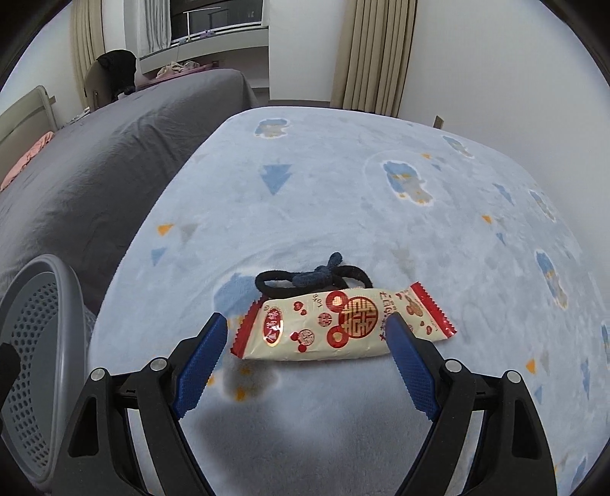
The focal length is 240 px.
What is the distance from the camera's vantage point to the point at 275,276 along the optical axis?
0.144 meters

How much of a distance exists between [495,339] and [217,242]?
23.2 centimetres

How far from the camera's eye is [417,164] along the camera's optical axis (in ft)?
0.878

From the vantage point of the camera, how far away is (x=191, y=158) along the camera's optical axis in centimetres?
25.6

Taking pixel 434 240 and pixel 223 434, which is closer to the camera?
pixel 223 434

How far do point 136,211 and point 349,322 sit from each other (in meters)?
0.536

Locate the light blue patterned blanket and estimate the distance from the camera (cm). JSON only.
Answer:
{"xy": [343, 191], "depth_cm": 21.8}

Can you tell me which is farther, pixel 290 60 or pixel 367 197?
pixel 290 60

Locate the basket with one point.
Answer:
(57,290)

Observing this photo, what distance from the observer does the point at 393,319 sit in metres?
0.107

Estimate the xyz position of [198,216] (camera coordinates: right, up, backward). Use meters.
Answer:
(-0.096, 0.039, -0.190)

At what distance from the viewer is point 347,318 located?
0.114m

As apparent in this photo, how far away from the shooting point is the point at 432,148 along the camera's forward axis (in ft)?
1.023

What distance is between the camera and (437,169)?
10.57 inches

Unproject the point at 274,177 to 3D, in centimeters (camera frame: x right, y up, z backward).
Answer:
(-3.2, 8.4, -22.6)

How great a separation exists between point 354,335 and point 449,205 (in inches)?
7.70

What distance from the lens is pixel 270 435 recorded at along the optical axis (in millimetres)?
98

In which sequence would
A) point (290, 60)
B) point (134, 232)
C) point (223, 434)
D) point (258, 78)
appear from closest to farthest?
point (223, 434)
point (134, 232)
point (290, 60)
point (258, 78)

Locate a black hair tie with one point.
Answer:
[309,281]

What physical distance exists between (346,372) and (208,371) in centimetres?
7.5
